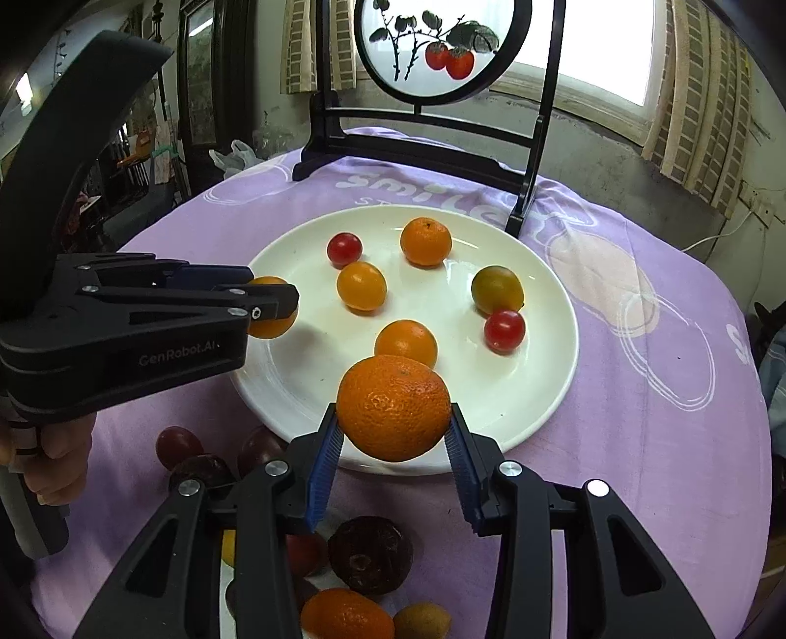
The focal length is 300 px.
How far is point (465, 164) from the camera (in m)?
0.360
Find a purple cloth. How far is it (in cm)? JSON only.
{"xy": [645, 298], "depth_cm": 25.0}
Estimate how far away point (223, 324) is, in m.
0.080
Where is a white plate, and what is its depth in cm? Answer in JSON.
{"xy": [290, 376], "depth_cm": 19.1}
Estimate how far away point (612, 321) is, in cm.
23.4
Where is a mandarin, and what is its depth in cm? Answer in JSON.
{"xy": [391, 402], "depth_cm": 10.2}
